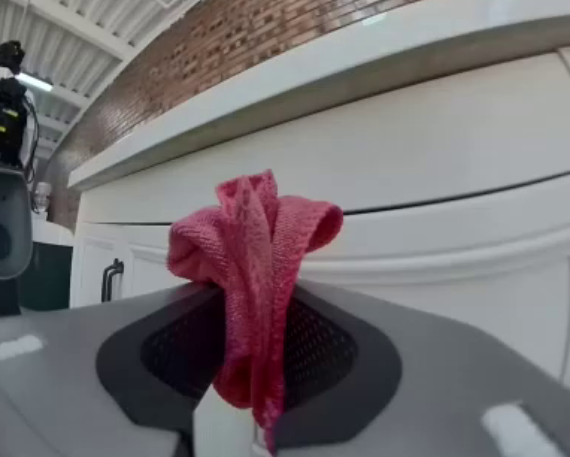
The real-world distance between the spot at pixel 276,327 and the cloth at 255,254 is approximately 0.03 m.
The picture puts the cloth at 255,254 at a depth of 0.09 m.
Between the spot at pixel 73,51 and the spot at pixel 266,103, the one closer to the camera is the spot at pixel 266,103.
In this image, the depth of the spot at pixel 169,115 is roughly 0.23 m.
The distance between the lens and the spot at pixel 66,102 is 2.24 m.
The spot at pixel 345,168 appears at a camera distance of 0.17 m.
